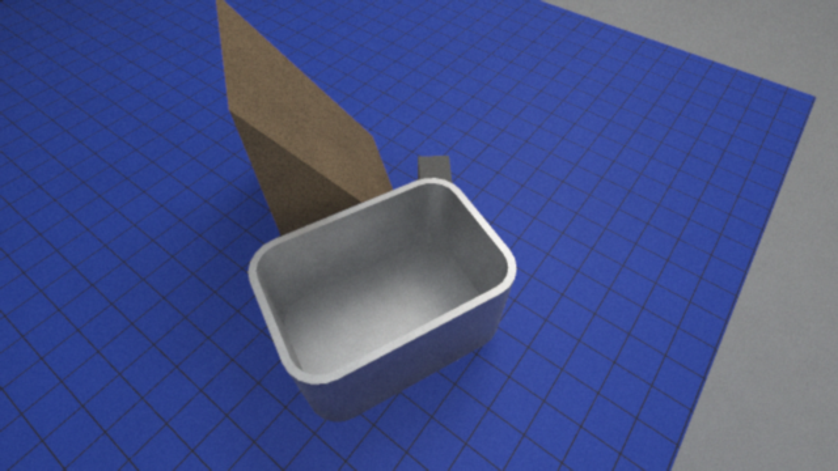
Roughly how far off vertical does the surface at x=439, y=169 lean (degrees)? 90
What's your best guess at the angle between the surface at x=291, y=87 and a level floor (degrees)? 58
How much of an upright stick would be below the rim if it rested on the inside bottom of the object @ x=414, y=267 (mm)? 64
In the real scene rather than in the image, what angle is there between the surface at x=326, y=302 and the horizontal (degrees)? 0
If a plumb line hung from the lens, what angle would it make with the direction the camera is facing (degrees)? 36
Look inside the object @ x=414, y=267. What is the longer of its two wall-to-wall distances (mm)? 123
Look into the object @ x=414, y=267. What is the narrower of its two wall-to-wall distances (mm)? 82
